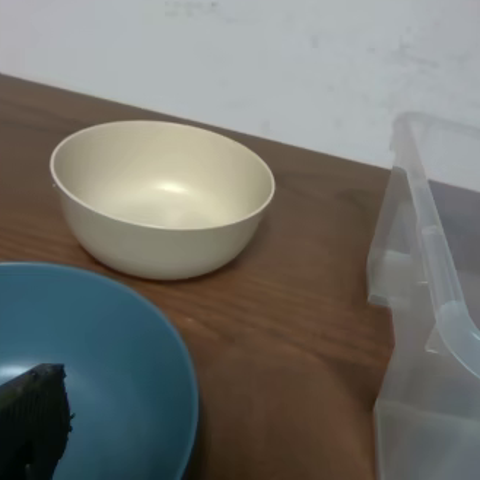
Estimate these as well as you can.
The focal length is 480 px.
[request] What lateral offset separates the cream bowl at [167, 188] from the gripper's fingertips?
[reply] Approximately 10.9 cm to the left.
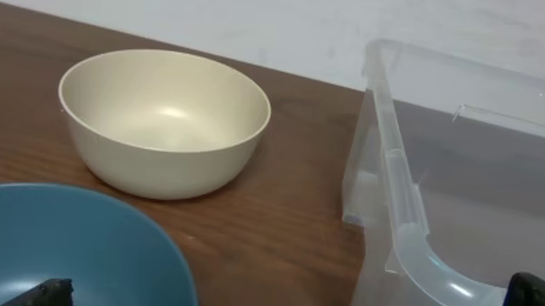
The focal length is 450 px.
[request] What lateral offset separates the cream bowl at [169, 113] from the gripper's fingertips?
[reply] Approximately 10.9 cm to the left.
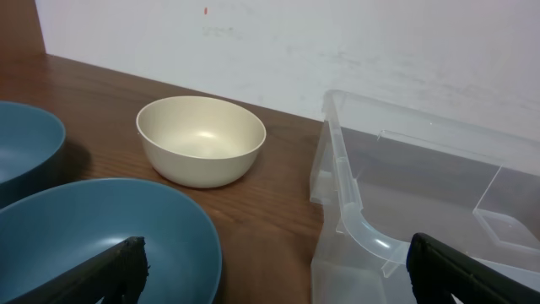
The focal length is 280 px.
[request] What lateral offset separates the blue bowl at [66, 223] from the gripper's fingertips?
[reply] Approximately 18.2 cm to the left.
